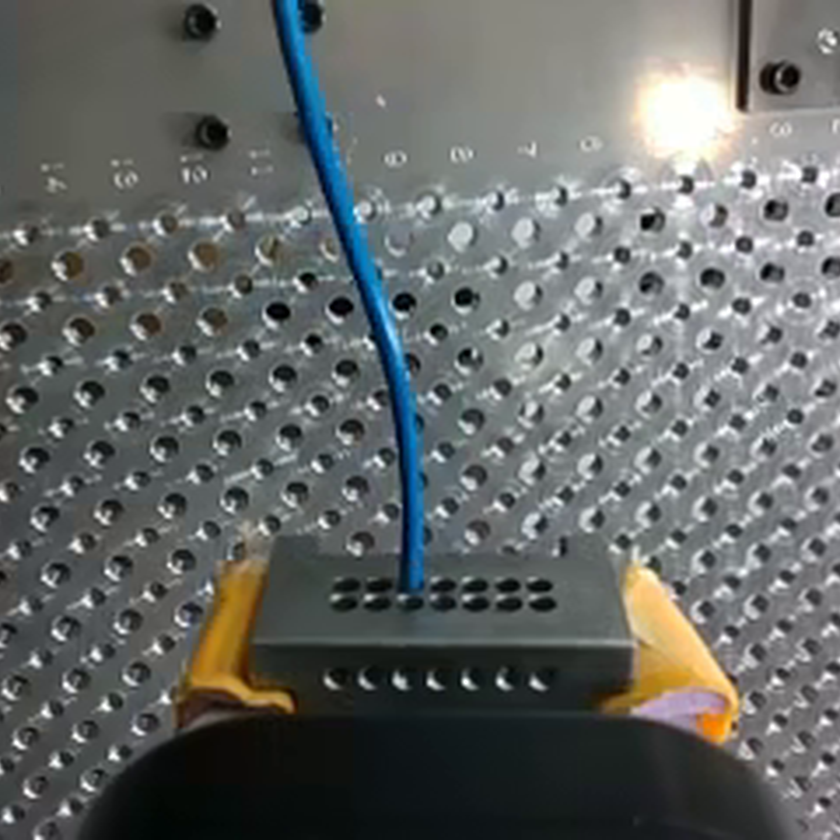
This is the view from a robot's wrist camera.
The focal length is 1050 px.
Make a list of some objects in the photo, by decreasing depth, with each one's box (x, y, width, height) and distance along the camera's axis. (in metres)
black bolt: [760, 63, 42, 31]; 0.315 m
black bolt: [192, 116, 39, 34]; 0.309 m

